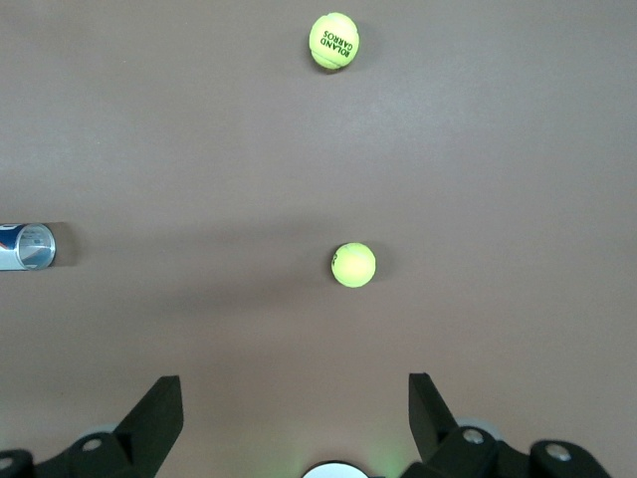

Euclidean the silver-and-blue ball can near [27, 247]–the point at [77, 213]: 8.6 cm
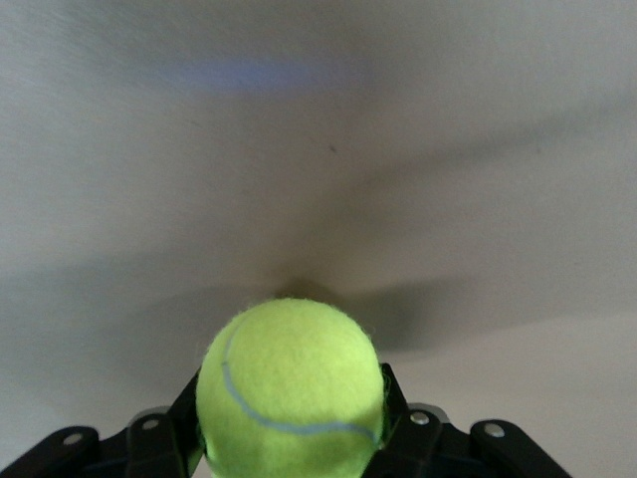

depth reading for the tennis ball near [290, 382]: 11.3 cm
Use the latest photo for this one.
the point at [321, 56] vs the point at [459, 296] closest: the point at [321, 56]
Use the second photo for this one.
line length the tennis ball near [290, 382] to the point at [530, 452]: 6.4 cm
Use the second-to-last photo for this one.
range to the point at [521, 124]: 57.2 cm
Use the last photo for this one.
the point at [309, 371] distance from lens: 11.5 cm
